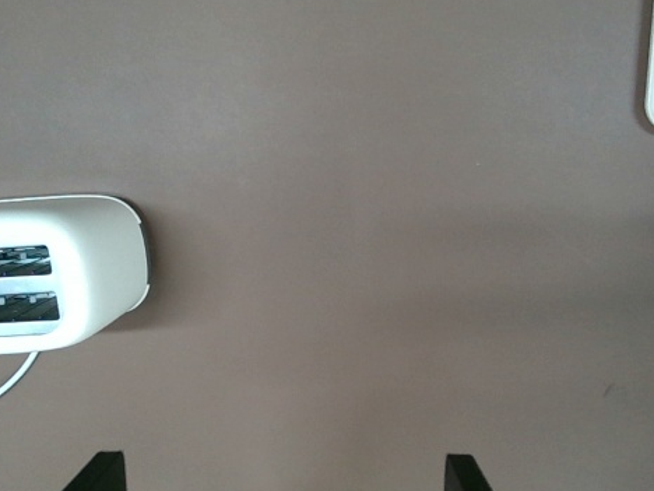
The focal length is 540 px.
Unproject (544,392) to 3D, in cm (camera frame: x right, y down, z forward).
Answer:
(26.0, 17.6, 64.0)

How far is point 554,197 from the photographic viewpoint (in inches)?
23.86

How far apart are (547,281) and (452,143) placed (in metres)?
0.19

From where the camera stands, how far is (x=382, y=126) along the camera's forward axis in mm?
597

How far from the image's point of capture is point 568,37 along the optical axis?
0.58 meters

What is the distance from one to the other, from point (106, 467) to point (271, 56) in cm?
52.2

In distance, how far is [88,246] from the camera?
1.555 feet

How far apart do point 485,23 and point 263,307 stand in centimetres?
38.9

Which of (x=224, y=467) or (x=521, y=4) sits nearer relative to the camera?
(x=521, y=4)

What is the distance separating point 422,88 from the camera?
0.59 meters

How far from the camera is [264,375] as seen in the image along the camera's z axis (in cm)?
64.2

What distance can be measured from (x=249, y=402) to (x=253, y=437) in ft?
0.15

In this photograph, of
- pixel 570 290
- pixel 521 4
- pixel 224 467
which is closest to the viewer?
pixel 521 4

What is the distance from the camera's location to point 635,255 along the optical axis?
61.4 cm

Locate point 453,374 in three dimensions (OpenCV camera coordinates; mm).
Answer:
(150, 154, 638)

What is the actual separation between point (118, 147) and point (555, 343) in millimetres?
548

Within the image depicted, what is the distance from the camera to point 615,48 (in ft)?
1.91

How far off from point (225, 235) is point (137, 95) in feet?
0.58

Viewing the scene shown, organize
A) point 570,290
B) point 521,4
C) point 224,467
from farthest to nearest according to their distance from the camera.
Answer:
point 224,467 → point 570,290 → point 521,4

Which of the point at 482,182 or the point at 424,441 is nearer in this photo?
the point at 482,182

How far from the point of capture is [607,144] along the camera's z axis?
0.60m

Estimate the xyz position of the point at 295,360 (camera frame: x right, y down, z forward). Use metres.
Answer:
(-0.038, 0.137, 0.639)

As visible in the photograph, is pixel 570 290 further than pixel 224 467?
No
